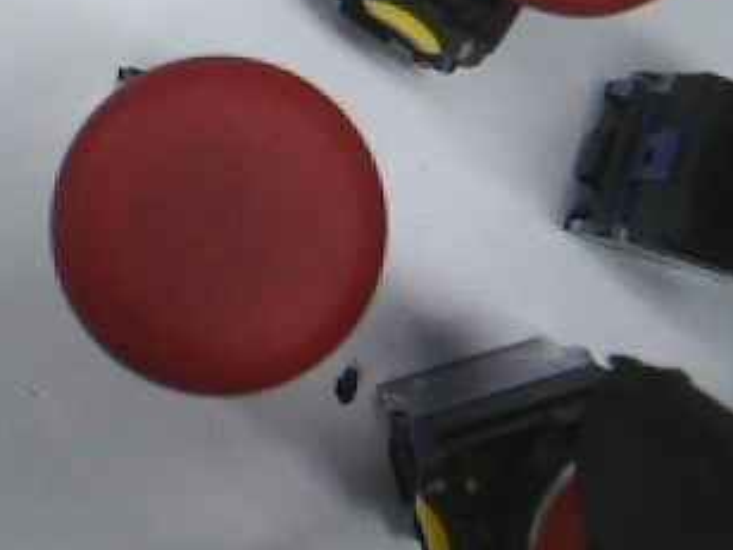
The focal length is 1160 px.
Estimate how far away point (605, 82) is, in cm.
21.7
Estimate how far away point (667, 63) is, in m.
0.22
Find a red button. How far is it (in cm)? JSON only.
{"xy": [217, 217], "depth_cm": 13.0}
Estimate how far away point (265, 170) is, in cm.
13.1
